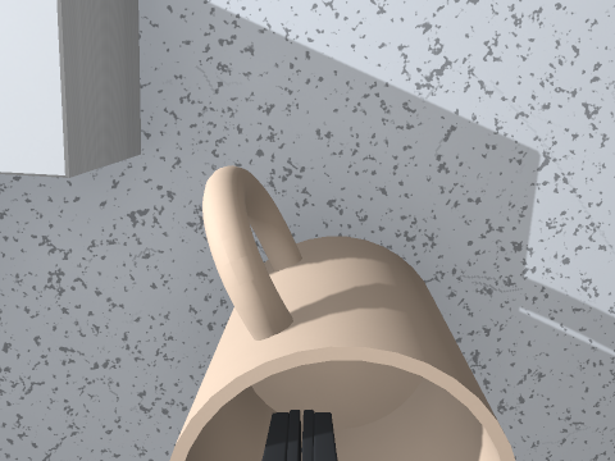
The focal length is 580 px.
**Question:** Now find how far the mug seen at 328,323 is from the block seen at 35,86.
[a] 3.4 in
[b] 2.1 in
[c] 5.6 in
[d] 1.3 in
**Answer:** [a]

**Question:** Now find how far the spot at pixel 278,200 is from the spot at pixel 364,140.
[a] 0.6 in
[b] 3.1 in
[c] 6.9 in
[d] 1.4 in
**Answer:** [d]

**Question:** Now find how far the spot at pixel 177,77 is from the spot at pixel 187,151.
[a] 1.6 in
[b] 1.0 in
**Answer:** [b]

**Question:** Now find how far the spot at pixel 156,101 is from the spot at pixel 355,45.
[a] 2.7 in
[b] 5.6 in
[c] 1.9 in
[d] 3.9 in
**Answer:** [a]

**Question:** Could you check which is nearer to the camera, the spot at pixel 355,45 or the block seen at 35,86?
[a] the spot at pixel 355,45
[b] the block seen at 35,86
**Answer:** [b]

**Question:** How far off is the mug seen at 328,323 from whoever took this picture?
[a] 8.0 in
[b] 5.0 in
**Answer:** [b]

